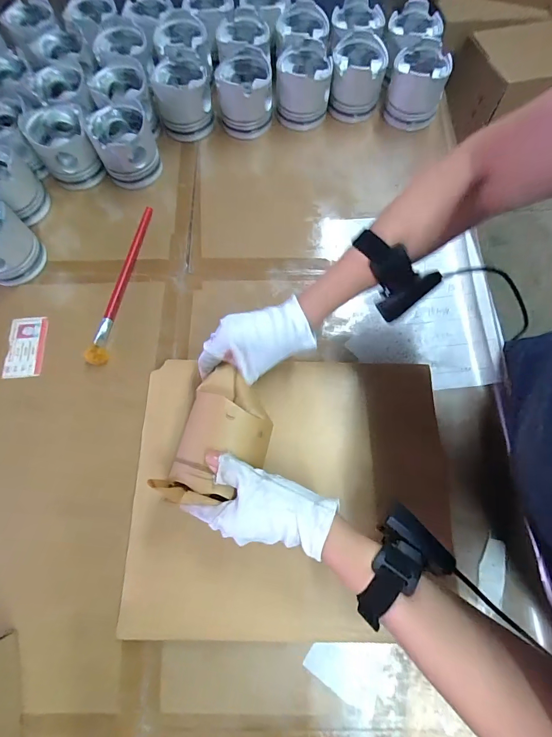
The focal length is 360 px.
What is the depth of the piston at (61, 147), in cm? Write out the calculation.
Edge pixels: (45, 105), (79, 190)
Physical size ≈ 14.9 cm
Size in pixels = sqrt((79 - 45)^2 + (190 - 105)^2) = 92 px
Distance from the camera = focal length * physical size / size in pixels = 360 * 14.9 / 92 = 58.3 cm
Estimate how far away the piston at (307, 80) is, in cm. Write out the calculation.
Edge pixels: (306, 40), (304, 130)
Physical size ≈ 16.0 cm
Size in pixels = sqrt((306 - 304)^2 + (130 - 40)^2) = 90 px
Distance from the camera = focal length * physical size / size in pixels = 360 * 16.0 / 90 = 64.0 cm
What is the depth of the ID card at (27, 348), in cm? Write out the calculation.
Edge pixels: (29, 317), (20, 378)
Physical size ≈ 8.8 cm
Size in pixels = sqrt((29 - 20)^2 + (378 - 317)^2) = 62 px
Distance from the camera = focal length * physical size / size in pixels = 360 * 8.8 / 62 = 51.1 cm
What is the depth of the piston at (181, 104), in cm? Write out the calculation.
Edge pixels: (173, 58), (194, 142)
Physical size ≈ 15.2 cm
Size in pixels = sqrt((194 - 173)^2 + (142 - 58)^2) = 87 px
Distance from the camera = focal length * physical size / size in pixels = 360 * 15.2 / 87 = 62.9 cm
